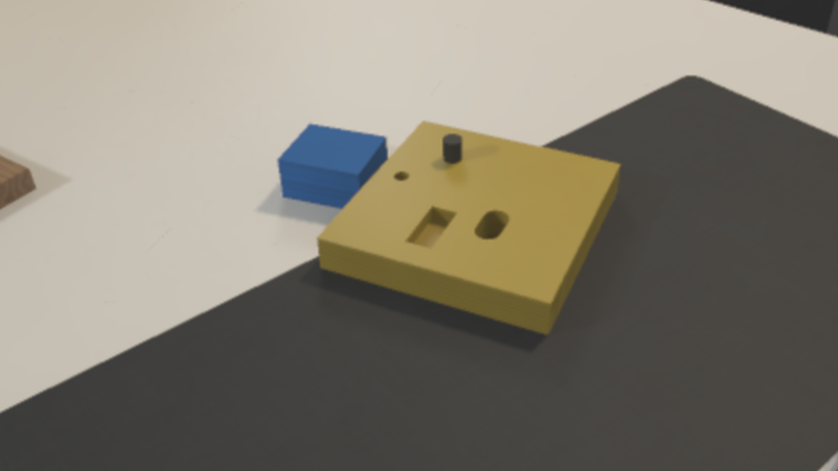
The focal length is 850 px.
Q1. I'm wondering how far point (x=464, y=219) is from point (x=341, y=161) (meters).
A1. 0.10 m

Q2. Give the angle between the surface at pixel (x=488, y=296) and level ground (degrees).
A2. 89 deg

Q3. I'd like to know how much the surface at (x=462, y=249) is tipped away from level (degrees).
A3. 0 deg

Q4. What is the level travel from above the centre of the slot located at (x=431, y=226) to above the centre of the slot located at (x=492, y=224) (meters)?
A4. 0.04 m

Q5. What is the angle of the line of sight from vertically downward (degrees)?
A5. 52 deg

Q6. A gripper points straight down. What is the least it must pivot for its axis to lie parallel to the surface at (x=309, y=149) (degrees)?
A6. 90 deg

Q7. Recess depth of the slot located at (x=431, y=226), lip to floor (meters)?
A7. 0.01 m

